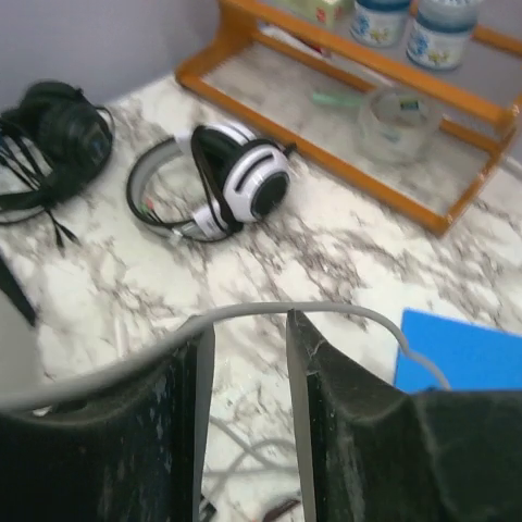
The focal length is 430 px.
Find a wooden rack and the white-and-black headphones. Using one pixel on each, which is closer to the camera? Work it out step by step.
Wooden rack: pixel (237, 32), depth ≈ 73.6 cm
White-and-black headphones: pixel (243, 165), depth ≈ 48.7 cm
Depths: 48.7 < 73.6
Closer: white-and-black headphones
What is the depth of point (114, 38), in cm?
69.0
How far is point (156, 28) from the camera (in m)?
0.723
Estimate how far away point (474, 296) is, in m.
0.496
